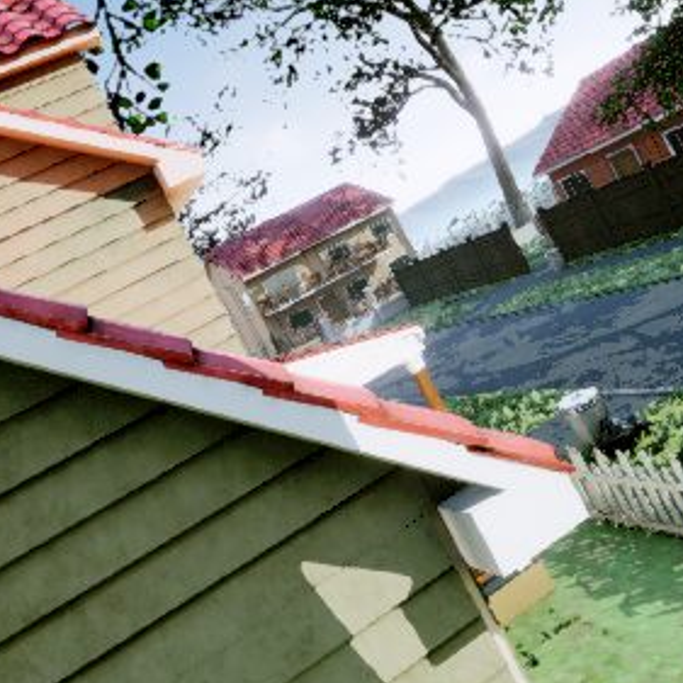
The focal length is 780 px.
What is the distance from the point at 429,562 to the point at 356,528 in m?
0.37

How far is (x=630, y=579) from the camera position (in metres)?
9.23

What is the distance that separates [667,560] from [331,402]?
7.45m

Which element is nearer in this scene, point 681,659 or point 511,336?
point 681,659

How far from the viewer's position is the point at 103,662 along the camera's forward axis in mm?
3058

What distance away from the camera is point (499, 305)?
33.0m

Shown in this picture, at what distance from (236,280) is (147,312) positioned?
47.8 m

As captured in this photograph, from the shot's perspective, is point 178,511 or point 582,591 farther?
point 582,591

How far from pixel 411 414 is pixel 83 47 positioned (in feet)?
23.4

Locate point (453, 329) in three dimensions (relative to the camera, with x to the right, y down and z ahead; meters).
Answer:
(4.46, -0.57, 33.28)

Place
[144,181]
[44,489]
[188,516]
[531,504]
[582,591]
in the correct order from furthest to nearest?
[582,591]
[144,181]
[531,504]
[188,516]
[44,489]

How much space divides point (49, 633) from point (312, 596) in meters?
1.09

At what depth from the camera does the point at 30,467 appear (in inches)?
118

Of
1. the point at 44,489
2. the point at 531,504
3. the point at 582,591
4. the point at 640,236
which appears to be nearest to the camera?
the point at 44,489

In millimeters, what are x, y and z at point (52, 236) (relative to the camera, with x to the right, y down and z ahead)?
(-3058, -1102, 7819)

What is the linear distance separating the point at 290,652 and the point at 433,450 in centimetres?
104

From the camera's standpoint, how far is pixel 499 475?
11.3 ft

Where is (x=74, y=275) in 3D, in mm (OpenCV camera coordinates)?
(-2833, -694, 7877)

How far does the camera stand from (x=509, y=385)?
20377 millimetres

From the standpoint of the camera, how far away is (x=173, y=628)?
10.4ft

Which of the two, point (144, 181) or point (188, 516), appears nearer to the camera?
point (188, 516)

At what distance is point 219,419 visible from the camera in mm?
3311

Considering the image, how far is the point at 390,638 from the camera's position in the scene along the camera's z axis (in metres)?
3.49
